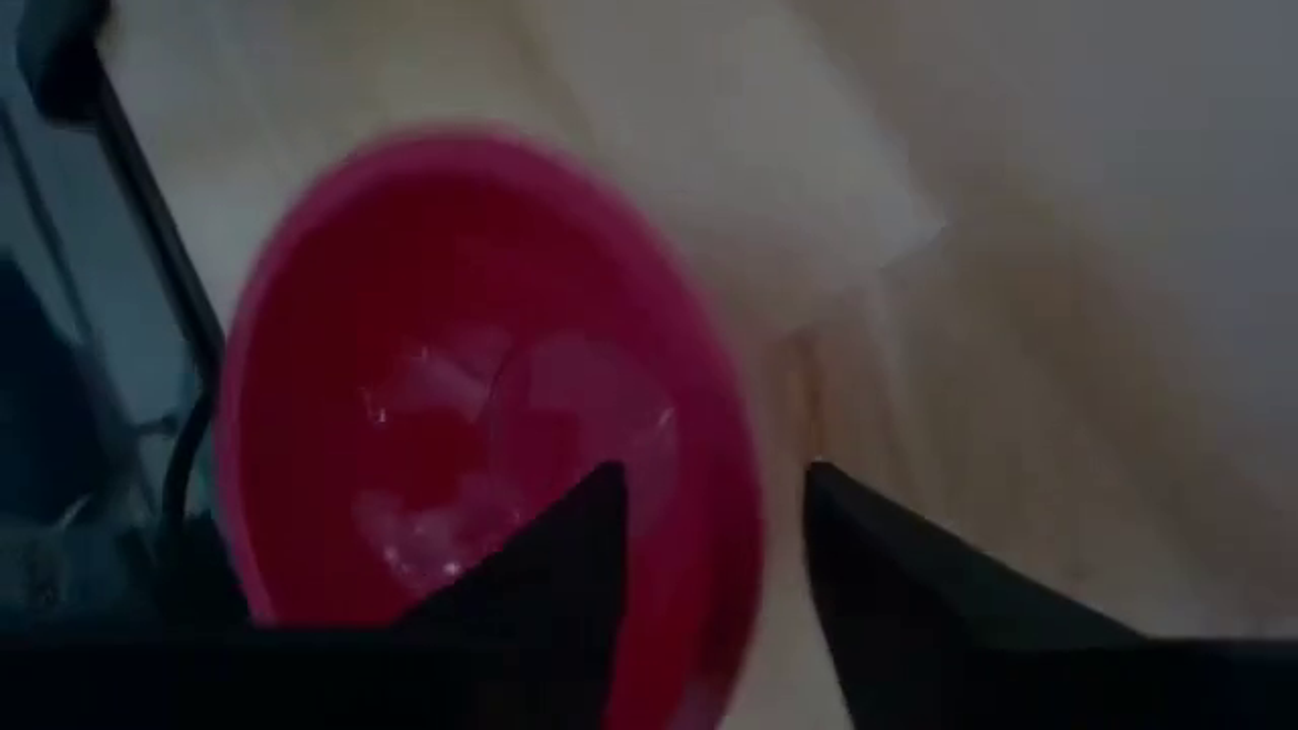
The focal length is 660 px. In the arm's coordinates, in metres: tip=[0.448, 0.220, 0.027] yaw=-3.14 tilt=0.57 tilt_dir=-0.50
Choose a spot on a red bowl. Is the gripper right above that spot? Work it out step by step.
Red bowl: pixel (475, 351)
Spot straight below the gripper: (773, 449)
Error right in the image ≈ -0.050 m
Error up in the image ≈ 0.020 m
Image right, in the arm's axes = (cos(yaw), sin(yaw)) = (cos(-3.14), sin(-3.14)) = (-1.000, -0.002)
Image up, in the arm's axes = (-sin(yaw), cos(yaw)) = (0.002, -1.000)
Move = error right * image right + error up * image up = -0.050 * (-1.000, -0.002) + 0.020 * (0.002, -1.000) = (0.050, -0.020) m
New position = tip + move = (0.448, 0.220) + (0.050, -0.020) = (0.498, 0.200) m
Length of the move = sqrt(0.050^2 + (-0.020)^2) = 0.054 m
Lined up (within 0.02 m)? 0.054 >= 0.02, so no
